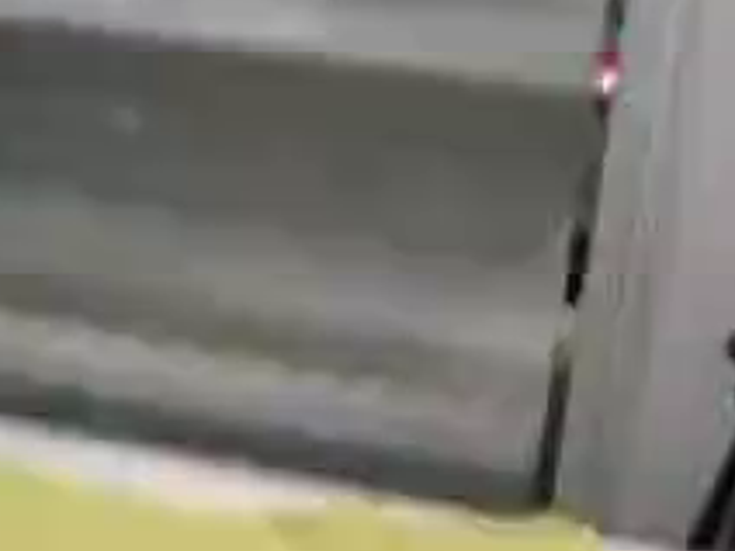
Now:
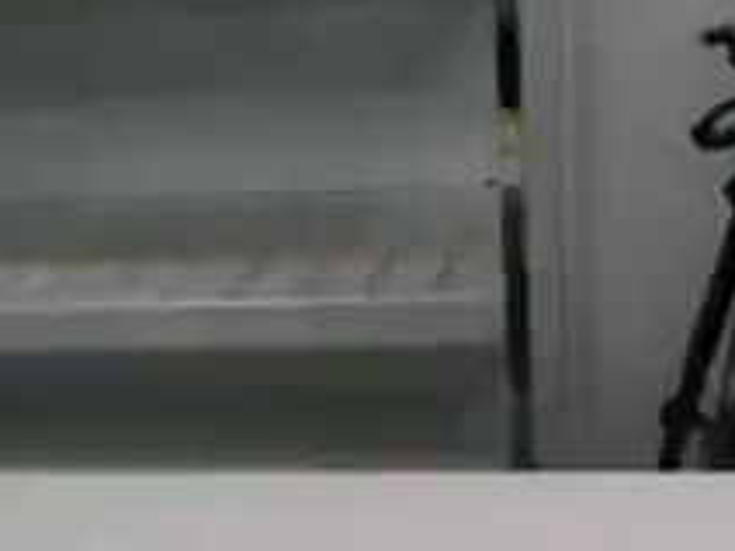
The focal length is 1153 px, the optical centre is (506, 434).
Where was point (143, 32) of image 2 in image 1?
[295, 180]
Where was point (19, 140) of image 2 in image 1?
[171, 244]
